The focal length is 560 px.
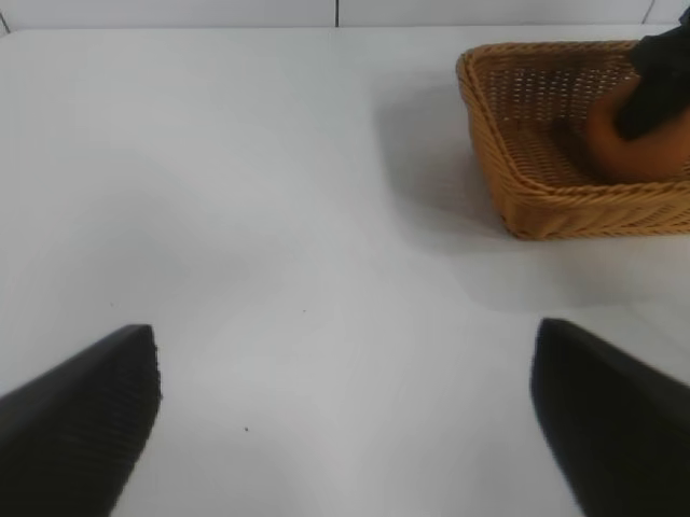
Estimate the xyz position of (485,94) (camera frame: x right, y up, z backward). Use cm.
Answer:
(12.7, 14.3, -53.2)

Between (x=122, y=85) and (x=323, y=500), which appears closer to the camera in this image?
(x=323, y=500)

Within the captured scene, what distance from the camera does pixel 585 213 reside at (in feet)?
1.32

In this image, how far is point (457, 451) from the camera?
14.39 inches

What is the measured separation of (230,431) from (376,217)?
219 mm

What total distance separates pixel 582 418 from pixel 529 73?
0.48 m

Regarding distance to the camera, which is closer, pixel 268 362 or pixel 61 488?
pixel 61 488

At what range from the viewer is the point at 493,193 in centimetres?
45.2

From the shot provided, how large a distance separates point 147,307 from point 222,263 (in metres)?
0.07

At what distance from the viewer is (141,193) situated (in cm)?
50.3

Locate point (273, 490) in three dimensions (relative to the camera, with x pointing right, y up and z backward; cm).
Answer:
(-4.9, -15.3, -34.7)

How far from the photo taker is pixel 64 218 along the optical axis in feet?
1.58

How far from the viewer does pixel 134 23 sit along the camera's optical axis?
673 millimetres

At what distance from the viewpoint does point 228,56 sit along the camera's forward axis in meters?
0.64

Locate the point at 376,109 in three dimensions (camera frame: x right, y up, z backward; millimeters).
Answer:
(26, 143, -591)

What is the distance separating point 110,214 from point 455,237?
0.984ft

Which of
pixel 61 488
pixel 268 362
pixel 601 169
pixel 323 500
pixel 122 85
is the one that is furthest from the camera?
pixel 122 85

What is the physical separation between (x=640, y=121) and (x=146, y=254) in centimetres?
41.8

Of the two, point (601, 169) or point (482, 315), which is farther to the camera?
point (601, 169)

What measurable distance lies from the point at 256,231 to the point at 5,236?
206mm

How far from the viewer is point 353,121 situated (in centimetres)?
57.7

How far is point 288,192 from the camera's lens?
20.08 inches

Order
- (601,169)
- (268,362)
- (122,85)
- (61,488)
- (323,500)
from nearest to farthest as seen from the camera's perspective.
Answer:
(61,488)
(323,500)
(268,362)
(601,169)
(122,85)
